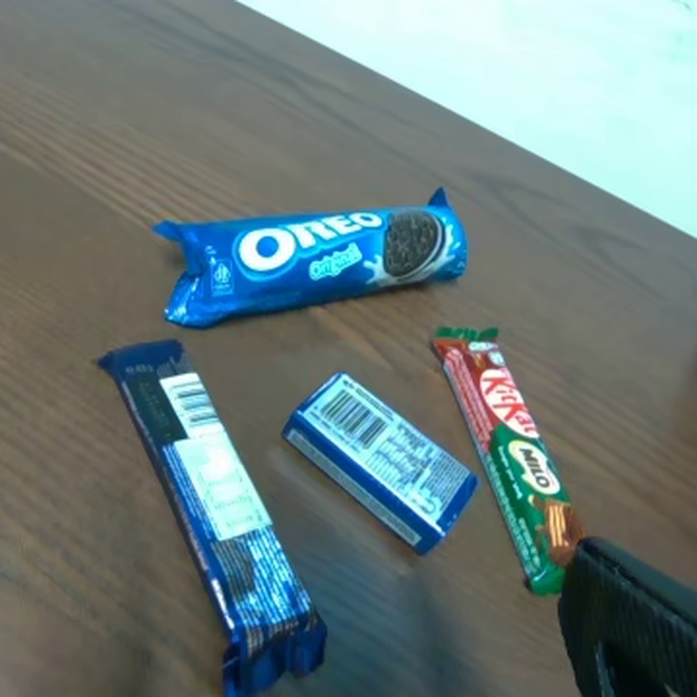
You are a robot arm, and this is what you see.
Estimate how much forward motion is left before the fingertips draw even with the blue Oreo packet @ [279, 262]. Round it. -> Projected onto the approach axis, the distance from the fingertips to the blue Oreo packet @ [279, 262] comes to 22 cm.
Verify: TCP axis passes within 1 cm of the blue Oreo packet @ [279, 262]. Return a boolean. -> False
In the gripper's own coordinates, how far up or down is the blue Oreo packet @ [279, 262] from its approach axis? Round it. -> For the arm to point straight at the blue Oreo packet @ [279, 262], its up/down shift in gripper coordinates is 2 cm down.
